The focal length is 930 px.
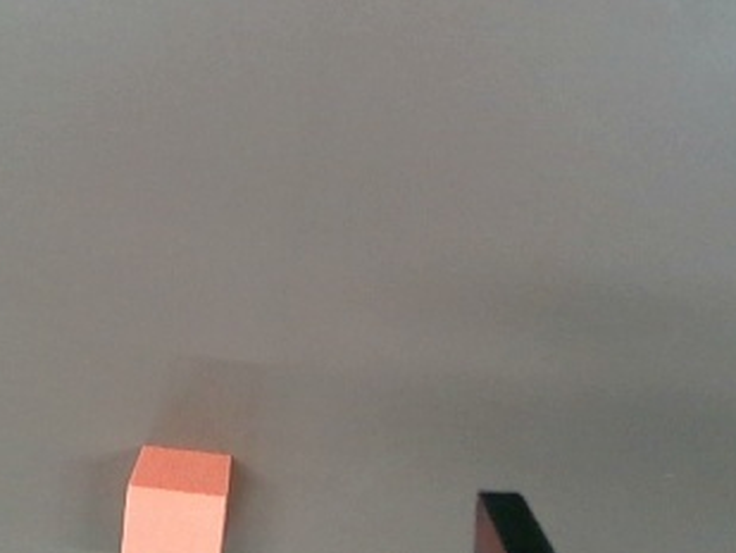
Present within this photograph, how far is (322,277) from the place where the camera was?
601mm

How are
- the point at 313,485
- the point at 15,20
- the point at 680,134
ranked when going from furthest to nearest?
1. the point at 313,485
2. the point at 680,134
3. the point at 15,20

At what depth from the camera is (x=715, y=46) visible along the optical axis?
0.583 metres

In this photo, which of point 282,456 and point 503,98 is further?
point 282,456

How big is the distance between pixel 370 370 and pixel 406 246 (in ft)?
0.284

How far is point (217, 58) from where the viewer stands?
21.90 inches

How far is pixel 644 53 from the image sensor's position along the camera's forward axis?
0.580 m

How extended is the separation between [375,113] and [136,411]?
25.2 centimetres

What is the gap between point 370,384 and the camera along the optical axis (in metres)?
0.623

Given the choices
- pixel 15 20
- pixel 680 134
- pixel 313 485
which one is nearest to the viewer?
pixel 15 20

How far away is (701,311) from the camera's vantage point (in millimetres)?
630

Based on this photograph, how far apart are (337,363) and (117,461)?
162 millimetres

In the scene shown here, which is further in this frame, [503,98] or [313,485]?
[313,485]

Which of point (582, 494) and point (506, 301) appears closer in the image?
point (506, 301)

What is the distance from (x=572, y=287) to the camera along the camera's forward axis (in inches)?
24.31

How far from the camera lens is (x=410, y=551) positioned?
0.659 meters

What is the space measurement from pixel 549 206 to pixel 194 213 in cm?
22.6

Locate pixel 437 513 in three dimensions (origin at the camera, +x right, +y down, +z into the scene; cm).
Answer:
(4.5, 15.9, 65.3)

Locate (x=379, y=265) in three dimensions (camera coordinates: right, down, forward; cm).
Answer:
(0.7, -0.8, 60.2)

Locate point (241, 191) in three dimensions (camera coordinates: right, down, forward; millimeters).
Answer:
(-81, -54, 580)

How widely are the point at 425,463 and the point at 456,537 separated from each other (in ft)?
0.193

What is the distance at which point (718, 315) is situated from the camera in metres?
0.631

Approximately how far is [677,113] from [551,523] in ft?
0.940
